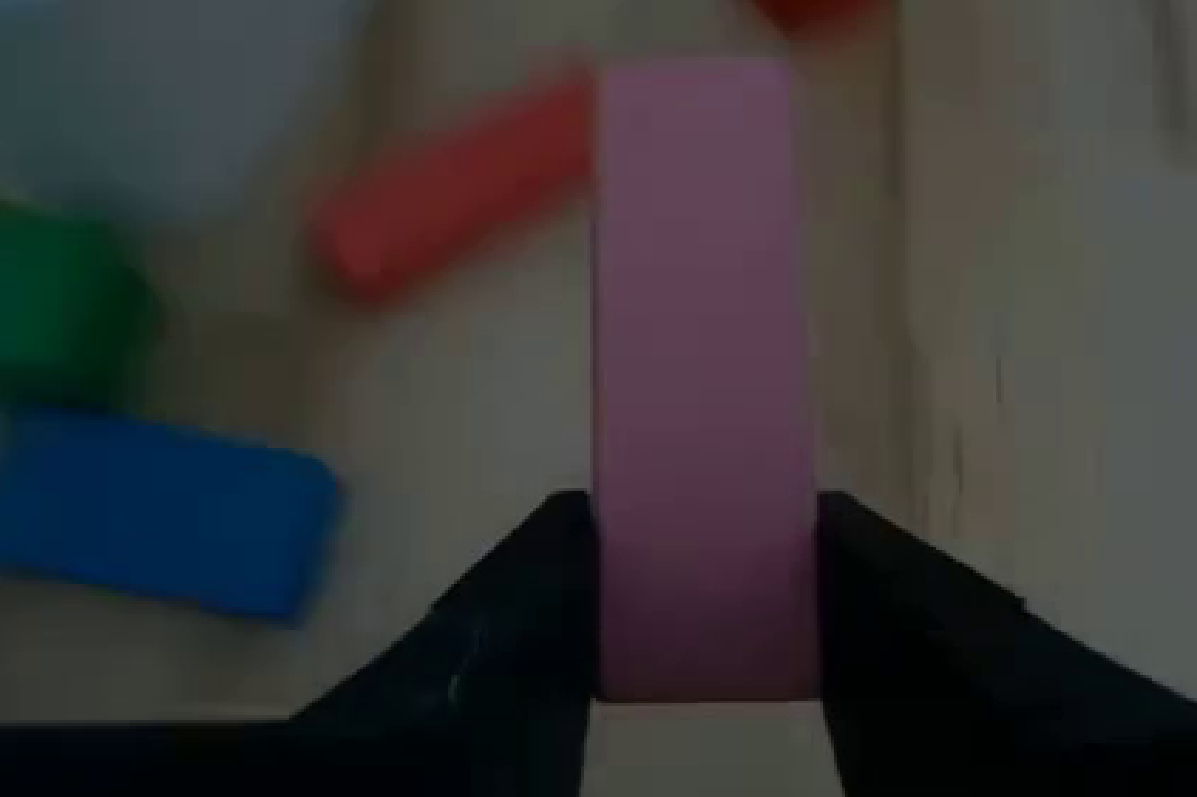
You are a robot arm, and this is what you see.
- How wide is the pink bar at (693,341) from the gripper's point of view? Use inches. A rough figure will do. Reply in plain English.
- Probably around 1in.
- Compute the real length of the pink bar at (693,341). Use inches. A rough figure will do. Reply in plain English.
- Approximately 3in.
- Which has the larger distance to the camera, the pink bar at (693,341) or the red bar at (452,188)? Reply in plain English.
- It's the red bar.
